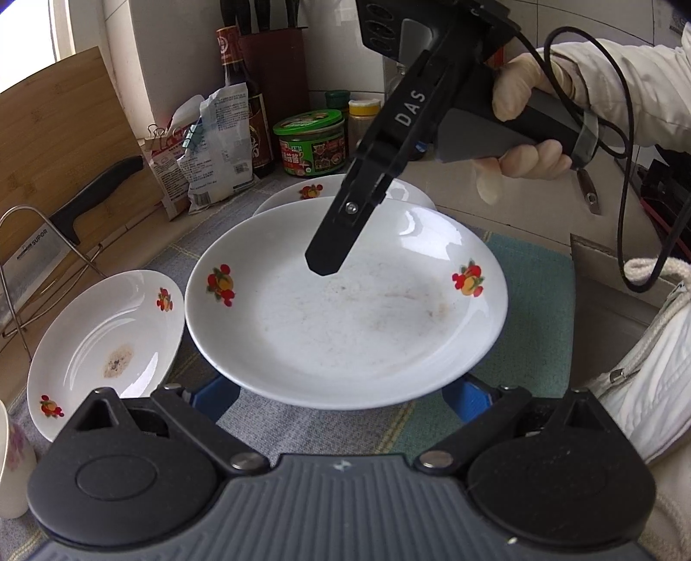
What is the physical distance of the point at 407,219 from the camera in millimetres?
212

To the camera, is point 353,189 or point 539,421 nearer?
point 539,421

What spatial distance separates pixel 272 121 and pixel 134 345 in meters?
0.383

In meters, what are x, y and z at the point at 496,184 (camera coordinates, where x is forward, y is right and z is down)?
(0.177, 0.096, -0.066)

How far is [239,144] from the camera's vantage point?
0.390 meters

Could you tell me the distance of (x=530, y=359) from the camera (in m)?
0.202

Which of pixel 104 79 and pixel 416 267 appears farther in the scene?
pixel 104 79

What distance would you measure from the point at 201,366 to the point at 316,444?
0.108 m

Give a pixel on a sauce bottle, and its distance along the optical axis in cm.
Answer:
(260, 132), 42.1 cm

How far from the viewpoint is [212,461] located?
6.0 centimetres

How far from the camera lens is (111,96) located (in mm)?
265

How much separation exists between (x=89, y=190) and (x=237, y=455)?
34.5 centimetres

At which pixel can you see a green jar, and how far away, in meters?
(311, 143), 0.405 meters

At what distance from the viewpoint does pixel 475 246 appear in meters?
0.171

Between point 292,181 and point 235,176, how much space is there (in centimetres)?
8.4

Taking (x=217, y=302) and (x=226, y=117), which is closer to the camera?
(x=217, y=302)

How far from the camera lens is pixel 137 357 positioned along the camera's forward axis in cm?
22.5

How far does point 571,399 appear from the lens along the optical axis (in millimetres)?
76

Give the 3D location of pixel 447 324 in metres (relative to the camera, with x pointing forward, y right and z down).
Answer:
(0.167, 0.057, 0.019)
